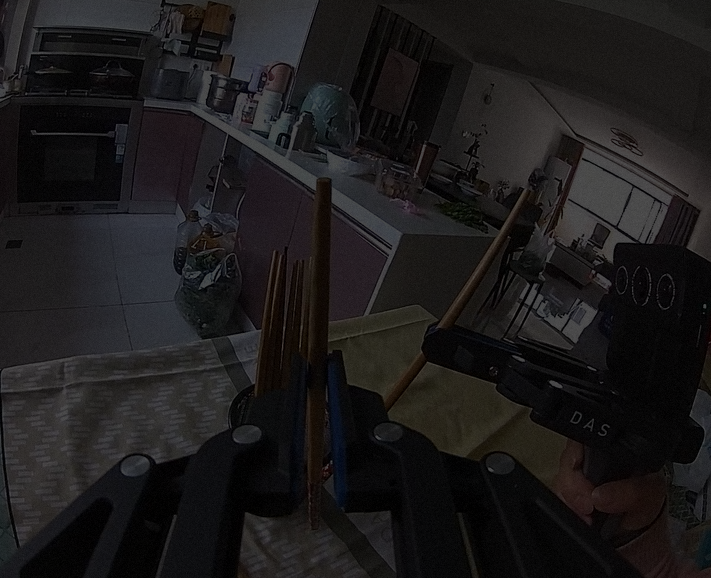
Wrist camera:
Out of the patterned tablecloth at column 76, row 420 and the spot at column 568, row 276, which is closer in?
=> the patterned tablecloth at column 76, row 420
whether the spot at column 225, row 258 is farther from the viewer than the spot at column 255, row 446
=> yes
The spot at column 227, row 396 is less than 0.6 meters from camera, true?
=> yes
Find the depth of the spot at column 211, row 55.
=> approx. 2.16 meters
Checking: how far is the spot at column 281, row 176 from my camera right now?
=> approx. 1.19 meters
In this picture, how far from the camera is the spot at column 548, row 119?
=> approx. 5.49 meters
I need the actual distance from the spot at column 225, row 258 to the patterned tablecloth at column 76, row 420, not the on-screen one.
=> approx. 1.18 meters
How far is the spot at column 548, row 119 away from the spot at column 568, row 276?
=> approx. 3.18 meters
